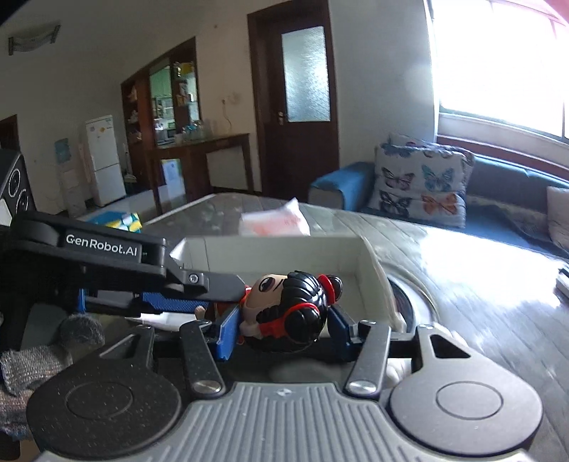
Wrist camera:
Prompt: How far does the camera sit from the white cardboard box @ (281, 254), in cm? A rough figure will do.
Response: About 42 centimeters.

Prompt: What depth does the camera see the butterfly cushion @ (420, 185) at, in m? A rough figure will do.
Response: The butterfly cushion @ (420, 185) sits about 1.45 meters away.

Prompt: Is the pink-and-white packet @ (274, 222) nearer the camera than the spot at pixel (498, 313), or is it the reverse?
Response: The spot at pixel (498, 313), I think.

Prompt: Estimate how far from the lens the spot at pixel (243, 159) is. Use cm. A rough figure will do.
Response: 270 centimeters, roughly.

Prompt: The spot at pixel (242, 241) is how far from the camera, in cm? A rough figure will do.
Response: It's roughly 41 centimeters from the lens.

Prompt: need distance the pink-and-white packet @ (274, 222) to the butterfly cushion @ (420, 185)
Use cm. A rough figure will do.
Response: Looks like 133 centimeters.

